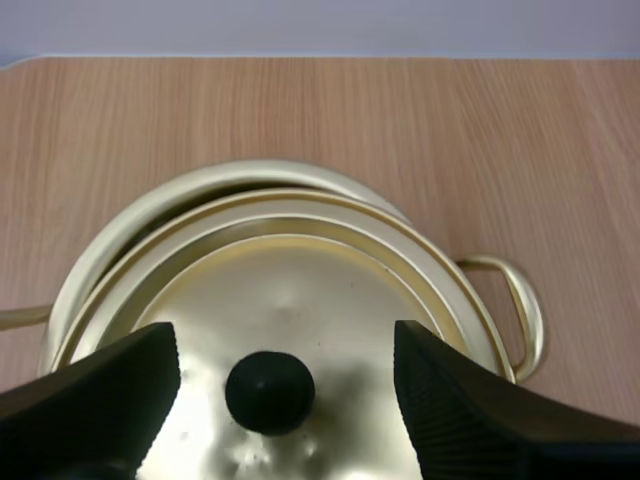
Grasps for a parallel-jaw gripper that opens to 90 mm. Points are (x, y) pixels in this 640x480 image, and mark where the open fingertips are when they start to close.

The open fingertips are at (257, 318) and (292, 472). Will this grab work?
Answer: No

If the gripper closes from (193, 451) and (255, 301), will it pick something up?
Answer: No

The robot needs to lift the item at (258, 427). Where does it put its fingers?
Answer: [[232, 457], [308, 331]]

